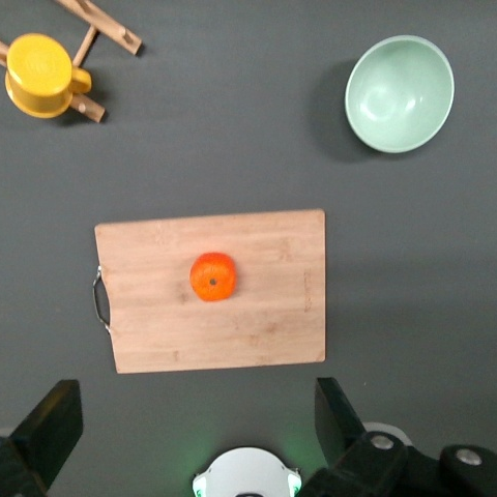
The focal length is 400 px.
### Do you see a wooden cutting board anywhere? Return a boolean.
true

